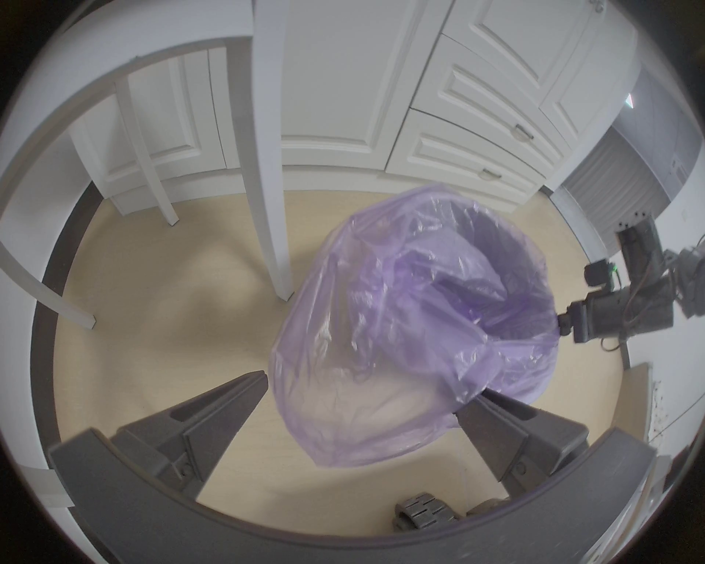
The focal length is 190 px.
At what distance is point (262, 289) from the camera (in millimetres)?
341

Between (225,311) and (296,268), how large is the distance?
0.160 meters

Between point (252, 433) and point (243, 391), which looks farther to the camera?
point (252, 433)

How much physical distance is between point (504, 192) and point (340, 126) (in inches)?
28.11

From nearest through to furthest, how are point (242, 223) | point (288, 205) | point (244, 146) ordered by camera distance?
1. point (244, 146)
2. point (242, 223)
3. point (288, 205)

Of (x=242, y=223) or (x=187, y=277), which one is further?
(x=242, y=223)

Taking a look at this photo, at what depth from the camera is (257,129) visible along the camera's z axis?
101 mm

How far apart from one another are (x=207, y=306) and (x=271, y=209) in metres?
0.256

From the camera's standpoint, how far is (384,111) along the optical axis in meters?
0.322

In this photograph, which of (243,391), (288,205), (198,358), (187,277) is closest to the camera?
(243,391)

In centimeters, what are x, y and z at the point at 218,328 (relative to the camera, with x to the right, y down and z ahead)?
(-23.5, 8.0, 29.1)

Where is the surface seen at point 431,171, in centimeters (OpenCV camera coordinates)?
(24.1, -33.3, 49.4)

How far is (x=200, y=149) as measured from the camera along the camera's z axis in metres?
0.291

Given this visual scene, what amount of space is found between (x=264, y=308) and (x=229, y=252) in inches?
6.06

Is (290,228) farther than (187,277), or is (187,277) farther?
(290,228)

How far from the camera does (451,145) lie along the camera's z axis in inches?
16.34

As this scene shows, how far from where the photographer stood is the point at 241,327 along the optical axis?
302 millimetres

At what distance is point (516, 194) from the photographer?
62.8 centimetres

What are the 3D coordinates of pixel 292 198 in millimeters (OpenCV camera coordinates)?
(-156, -227, 470)

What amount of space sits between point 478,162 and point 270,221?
2.125ft

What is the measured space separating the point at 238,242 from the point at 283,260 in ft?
0.658

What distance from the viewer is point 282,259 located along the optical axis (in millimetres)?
252

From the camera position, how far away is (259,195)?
15.3cm
